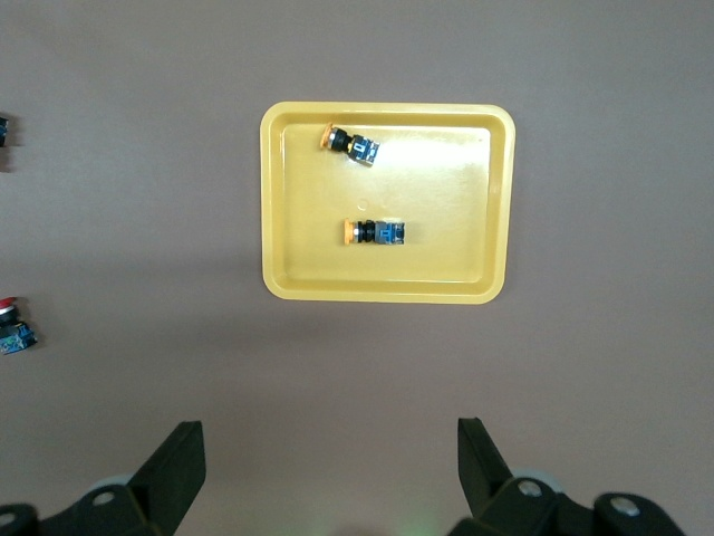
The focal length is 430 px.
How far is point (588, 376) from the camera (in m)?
0.636
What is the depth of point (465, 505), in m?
0.679
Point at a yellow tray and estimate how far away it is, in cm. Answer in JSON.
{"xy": [440, 173], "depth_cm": 59.4}
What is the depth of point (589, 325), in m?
0.622
